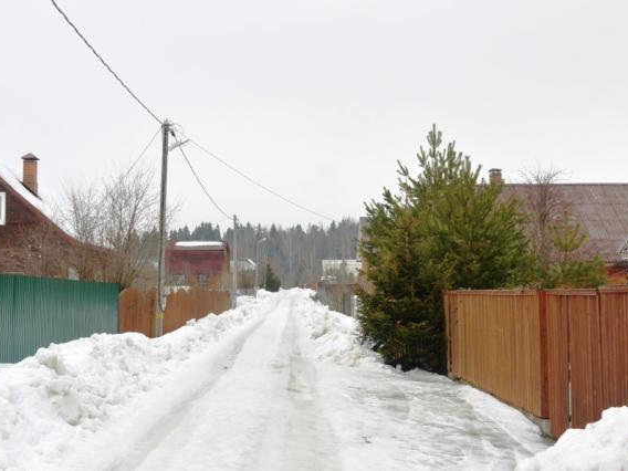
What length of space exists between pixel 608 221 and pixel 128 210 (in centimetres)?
3451

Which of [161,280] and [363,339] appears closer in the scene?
[363,339]

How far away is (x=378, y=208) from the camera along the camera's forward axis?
1607 cm

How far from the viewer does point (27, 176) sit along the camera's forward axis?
114ft

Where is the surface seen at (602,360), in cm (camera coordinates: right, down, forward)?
(291, 127, 653)

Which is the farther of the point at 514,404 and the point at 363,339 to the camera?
the point at 363,339

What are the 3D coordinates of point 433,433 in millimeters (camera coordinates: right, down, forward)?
(1485, 2457, 7987)

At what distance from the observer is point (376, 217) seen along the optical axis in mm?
16129

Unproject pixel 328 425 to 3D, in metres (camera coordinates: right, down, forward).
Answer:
(0.19, 2.46, 8.34)

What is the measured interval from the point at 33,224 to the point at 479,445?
2705 centimetres

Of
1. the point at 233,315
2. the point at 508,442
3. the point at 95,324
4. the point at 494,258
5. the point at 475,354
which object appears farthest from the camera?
the point at 233,315

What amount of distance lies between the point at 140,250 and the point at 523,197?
2711 centimetres

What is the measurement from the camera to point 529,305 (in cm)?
864

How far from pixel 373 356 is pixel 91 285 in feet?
25.1

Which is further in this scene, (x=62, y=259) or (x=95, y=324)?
(x=62, y=259)

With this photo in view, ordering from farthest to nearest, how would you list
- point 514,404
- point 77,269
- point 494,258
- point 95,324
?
point 77,269 > point 95,324 > point 494,258 > point 514,404

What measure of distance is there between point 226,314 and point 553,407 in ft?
84.1

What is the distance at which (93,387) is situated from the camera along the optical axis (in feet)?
30.5

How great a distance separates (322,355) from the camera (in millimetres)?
15699

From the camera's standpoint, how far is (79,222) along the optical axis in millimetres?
23990

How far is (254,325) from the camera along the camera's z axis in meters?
30.2

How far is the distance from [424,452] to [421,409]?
2.61m

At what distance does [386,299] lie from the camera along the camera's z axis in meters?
14.0
